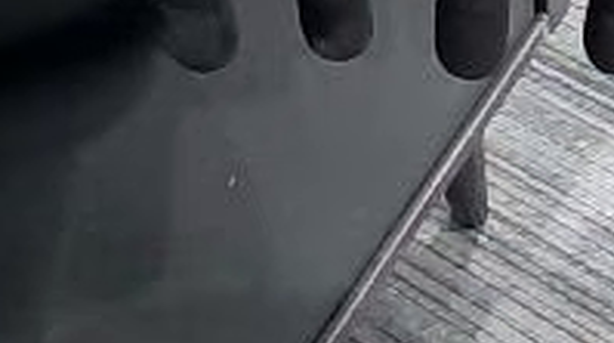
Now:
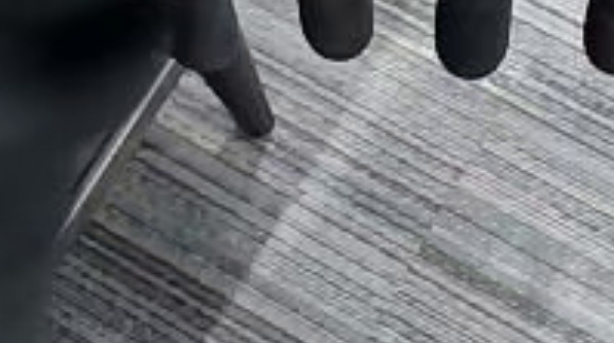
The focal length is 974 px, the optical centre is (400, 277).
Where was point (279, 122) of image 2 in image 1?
[492, 214]
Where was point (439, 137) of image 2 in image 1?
out of view
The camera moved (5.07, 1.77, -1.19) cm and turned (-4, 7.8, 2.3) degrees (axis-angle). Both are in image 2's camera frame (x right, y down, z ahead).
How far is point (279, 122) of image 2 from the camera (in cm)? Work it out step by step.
Match in image 1: (492, 214)
Lens distortion: small
Without the rotation = (492, 214) rotated by (4, -7.8, -2.3) degrees = (355, 145)
Parallax in x = 355 - 279 = 76 px
Pixels from centre = 355 - 400 = -45 px
Depth = (focal length * move right - pixels from centre * move ahead) / parallax = (974 * 5.07 - (-45) * (-1.19)) / 76 = (4938.18 - 53.55) / 76 = 4884.63 / 76 = 64.3 cm
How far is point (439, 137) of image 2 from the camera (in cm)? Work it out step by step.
Match in image 1: out of view, so can't triangulate
Depth ≈ 64.0 cm
